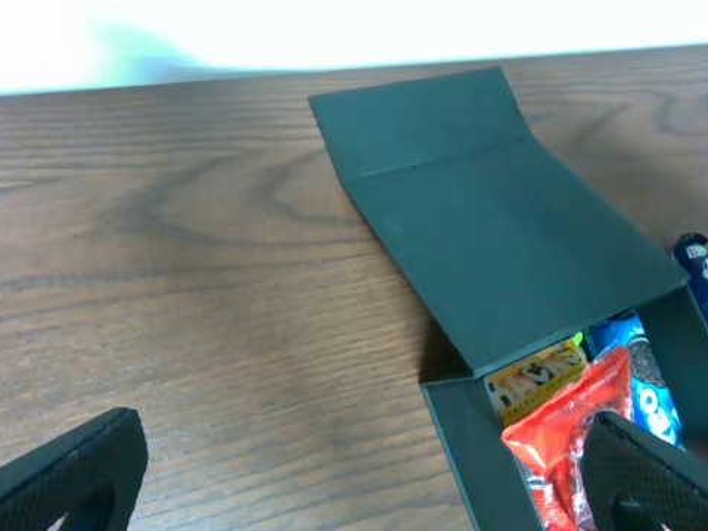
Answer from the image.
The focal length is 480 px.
Along the tool axis, the lid near (525,260) sits beyond the tool tip by 0.24 metres.
The arm's lateral step to align the jaws with the lid near (525,260) is 0.12 metres to the right.
